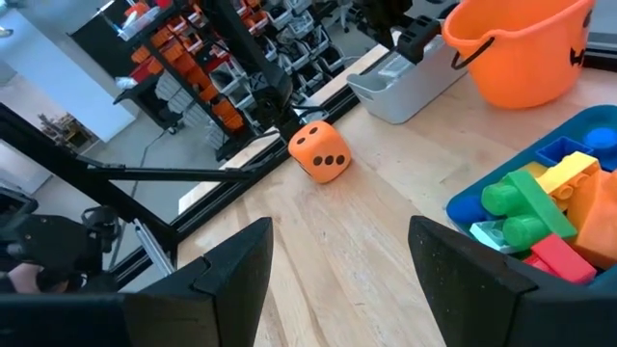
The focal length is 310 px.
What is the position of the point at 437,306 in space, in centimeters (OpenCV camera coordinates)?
(3.6, 3.7, 8.6)

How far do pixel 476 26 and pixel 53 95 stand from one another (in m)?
5.53

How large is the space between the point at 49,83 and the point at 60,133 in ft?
2.39

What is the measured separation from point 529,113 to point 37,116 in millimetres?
5775

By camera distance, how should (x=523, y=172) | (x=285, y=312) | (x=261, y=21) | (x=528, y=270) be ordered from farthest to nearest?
1. (x=261, y=21)
2. (x=285, y=312)
3. (x=523, y=172)
4. (x=528, y=270)

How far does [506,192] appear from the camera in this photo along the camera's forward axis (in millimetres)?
257

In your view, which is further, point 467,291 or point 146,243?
point 146,243

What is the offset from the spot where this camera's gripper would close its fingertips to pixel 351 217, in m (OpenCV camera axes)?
(0.052, 0.044, 0.357)

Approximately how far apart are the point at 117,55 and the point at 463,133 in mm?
4182

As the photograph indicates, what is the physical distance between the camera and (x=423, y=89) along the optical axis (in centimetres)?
52.4

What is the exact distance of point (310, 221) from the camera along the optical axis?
20.01 inches

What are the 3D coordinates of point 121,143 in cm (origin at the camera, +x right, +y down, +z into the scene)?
(-303.8, -52.7, 500.7)

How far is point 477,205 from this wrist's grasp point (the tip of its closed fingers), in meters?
0.22

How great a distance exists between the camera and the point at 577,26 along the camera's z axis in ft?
1.08

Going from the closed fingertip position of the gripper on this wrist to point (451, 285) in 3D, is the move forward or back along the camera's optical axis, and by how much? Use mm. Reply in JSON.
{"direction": "back", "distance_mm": 31}

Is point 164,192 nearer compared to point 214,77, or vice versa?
point 214,77

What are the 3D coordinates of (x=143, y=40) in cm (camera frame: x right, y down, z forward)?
(-118.1, -95.5, 219.0)

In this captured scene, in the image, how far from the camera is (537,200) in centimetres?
24.7

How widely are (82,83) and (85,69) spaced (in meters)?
0.20

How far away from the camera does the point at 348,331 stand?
35.2cm

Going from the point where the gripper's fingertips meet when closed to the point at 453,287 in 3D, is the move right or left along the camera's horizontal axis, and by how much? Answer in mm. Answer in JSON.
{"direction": "right", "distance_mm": 26}

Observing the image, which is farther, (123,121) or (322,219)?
(123,121)

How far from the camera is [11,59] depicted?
4004 mm

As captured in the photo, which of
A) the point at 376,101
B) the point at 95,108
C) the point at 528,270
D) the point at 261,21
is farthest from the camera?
the point at 95,108

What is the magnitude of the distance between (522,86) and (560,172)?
0.581ft

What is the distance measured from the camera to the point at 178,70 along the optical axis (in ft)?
7.84

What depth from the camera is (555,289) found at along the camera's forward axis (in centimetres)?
5.8
